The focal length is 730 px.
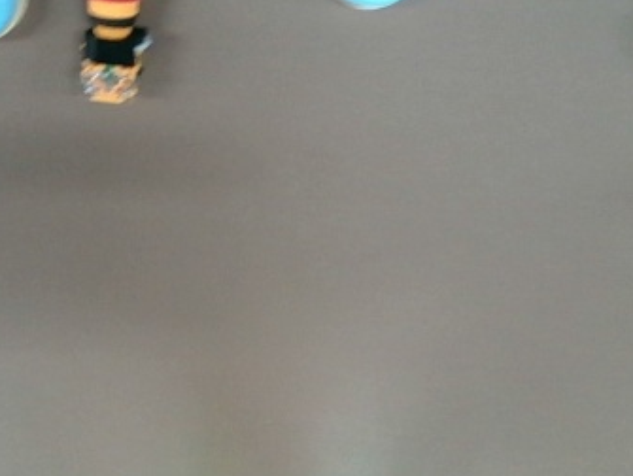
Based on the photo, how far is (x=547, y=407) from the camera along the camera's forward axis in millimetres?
615

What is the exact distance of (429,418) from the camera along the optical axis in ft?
2.010

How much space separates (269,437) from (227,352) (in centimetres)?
9.4

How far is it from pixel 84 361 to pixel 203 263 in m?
0.133

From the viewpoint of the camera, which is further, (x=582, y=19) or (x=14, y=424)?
(x=14, y=424)

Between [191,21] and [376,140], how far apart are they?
144 mm

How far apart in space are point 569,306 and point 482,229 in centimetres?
9.9

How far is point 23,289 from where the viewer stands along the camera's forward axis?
53.1 cm

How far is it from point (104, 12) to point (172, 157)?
111mm

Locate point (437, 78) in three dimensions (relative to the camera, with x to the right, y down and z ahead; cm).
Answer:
(7.6, -10.2, 48.4)

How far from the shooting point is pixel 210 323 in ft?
1.823

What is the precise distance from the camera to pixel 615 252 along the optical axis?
1.811 ft

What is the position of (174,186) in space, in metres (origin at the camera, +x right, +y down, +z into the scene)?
(-0.099, -0.036, 0.503)

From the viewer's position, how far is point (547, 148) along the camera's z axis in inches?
20.13

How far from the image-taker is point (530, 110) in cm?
49.9

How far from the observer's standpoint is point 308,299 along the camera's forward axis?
552 mm

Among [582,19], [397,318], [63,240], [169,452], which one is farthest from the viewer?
[169,452]

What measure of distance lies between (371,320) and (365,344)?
0.075ft

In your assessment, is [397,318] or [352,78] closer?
[352,78]

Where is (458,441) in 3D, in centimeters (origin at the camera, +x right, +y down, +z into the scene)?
(11.8, 17.1, 62.5)

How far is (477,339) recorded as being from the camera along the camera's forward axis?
1.898 feet

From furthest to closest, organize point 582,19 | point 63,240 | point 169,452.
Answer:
point 169,452 > point 63,240 > point 582,19

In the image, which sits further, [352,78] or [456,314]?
[456,314]
